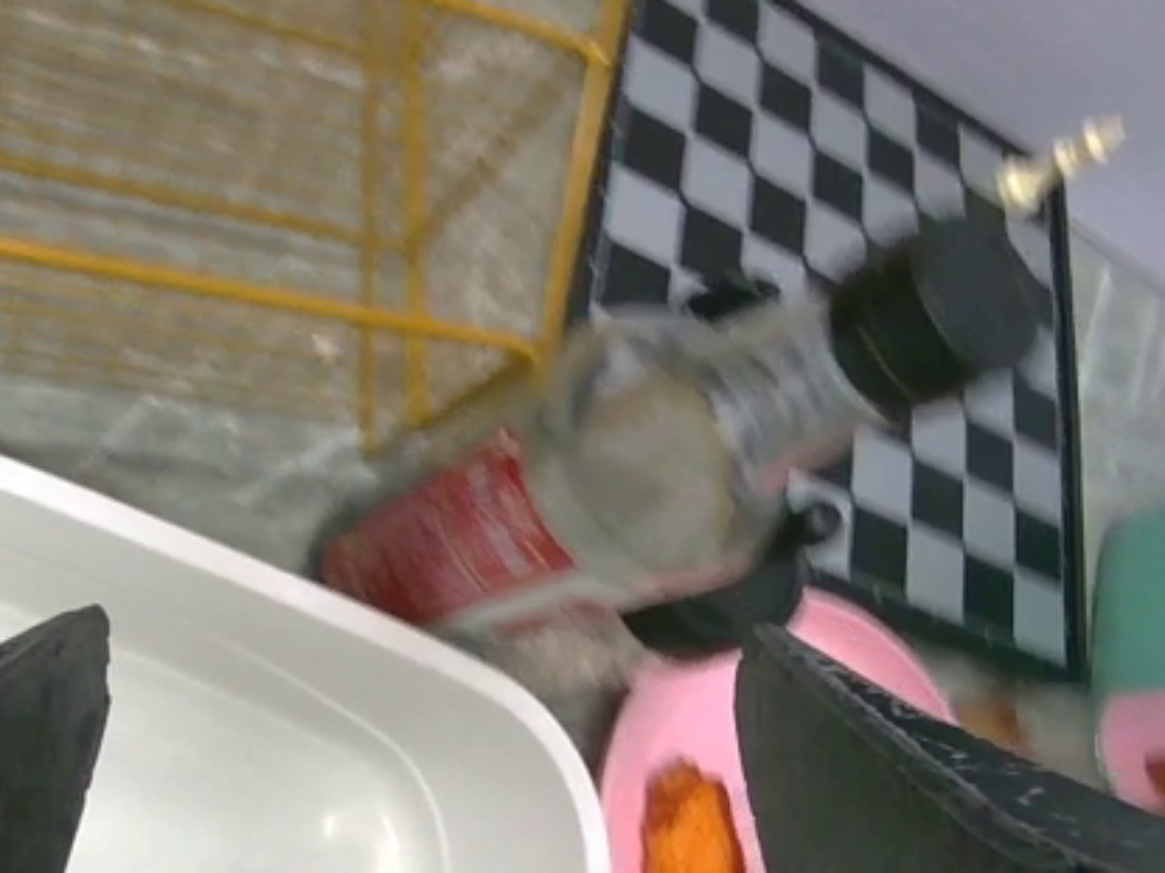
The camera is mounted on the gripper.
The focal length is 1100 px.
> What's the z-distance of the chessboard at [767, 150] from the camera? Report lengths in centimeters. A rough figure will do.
~52 cm
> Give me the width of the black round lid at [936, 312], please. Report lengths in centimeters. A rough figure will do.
~3 cm
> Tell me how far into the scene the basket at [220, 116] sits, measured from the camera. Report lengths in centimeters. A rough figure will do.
~41 cm
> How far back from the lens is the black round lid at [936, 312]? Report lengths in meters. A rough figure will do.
~0.17 m
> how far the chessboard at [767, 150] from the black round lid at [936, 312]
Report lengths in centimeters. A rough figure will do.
~38 cm
